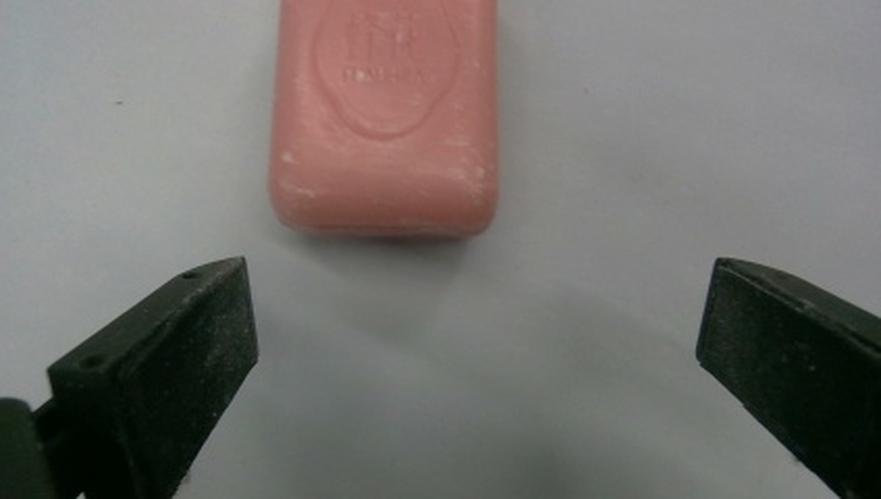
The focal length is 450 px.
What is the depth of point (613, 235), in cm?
12.1
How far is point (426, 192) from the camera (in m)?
0.097
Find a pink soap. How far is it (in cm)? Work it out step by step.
Location: (383, 115)
Edge pixels: (273, 119), (497, 119)
Apparent size = 497 − 273 = 224 px
Real size ≈ 4.9 cm
Distance from the camera = focal length × real size / apparent size = 450 × 4.9 / 224 = 9.8 cm
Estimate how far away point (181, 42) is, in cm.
12.6
